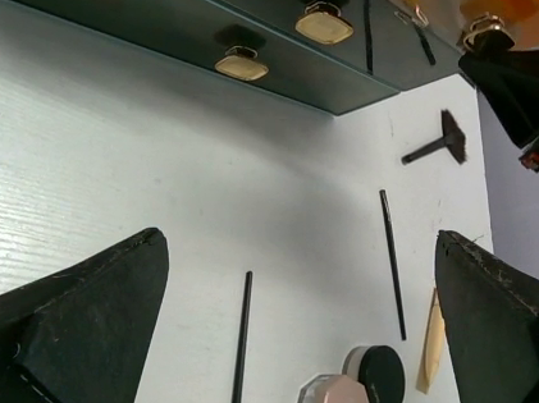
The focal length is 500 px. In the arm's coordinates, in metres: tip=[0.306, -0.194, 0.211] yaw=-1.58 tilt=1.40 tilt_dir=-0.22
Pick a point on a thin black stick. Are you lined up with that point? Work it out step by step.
Thin black stick: at (247, 283)
Spot straight below the gripper: (17, 310)
Gap right in the picture: about 0.156 m
Gap up in the picture: about 0.043 m
Picture right, in the arm's axes = (cos(yaw), sin(yaw)) = (cos(-1.58), sin(-1.58)) = (-0.009, -1.000)
Picture up, in the arm's axes = (-sin(yaw), cos(yaw)) = (1.000, -0.009)
Move = gap right * picture right + gap up * picture up = 0.156 * (-0.009, -1.000) + 0.043 * (1.000, -0.009) = (0.042, -0.156) m
Goal = tip + move = (0.306, -0.194) + (0.042, -0.156) = (0.348, -0.350) m
Distance to move = sqrt(0.042^2 + (-0.156)^2) = 0.162 m
Lined up (within 0.02 m)? 0.162 >= 0.02, so no
